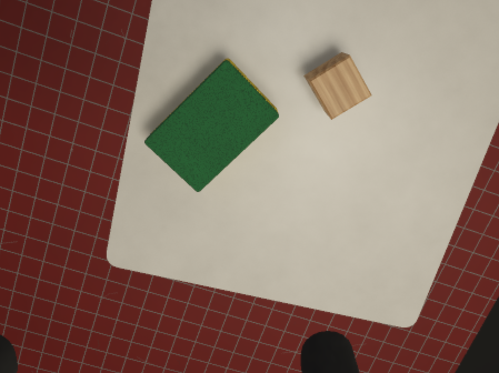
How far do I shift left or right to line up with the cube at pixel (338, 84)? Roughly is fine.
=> 0.08 m right
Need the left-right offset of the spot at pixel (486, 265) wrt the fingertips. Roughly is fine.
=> 0.23 m right
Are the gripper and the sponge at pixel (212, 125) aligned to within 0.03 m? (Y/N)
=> Y
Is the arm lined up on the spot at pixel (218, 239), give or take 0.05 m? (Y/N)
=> N
